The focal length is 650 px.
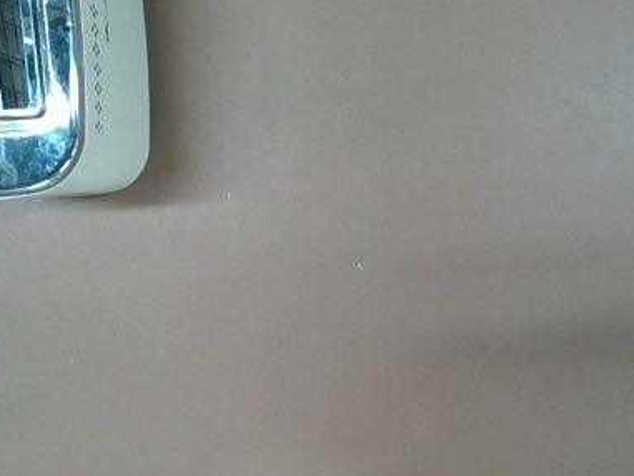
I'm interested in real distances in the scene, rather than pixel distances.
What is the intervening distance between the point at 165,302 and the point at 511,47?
39.8 cm

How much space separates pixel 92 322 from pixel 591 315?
0.480 m

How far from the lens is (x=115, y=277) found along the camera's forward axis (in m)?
0.622

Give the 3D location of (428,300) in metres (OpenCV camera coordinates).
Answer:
(0.106, 0.060, 0.610)

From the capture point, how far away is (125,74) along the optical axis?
1.742 feet

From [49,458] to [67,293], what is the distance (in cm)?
17.1

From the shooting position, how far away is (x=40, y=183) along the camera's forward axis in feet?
1.458

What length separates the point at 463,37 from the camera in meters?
0.593

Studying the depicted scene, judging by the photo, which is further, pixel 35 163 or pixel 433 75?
pixel 433 75

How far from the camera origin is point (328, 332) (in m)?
0.616

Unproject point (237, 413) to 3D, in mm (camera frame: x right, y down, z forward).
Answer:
(-78, 173, 625)

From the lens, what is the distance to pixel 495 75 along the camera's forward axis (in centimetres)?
59.4

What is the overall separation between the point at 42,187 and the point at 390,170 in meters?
0.301

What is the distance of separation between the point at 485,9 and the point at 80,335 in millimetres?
486

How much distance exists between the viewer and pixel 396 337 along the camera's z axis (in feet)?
2.013

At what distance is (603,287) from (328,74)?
1.066 ft

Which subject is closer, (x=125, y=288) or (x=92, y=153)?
(x=92, y=153)

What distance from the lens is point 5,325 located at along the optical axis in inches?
24.80

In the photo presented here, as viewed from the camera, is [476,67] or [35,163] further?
[476,67]

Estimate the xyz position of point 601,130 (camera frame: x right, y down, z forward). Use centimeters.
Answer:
(26.1, -9.8, 59.3)

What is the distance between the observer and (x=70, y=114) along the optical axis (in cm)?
44.2
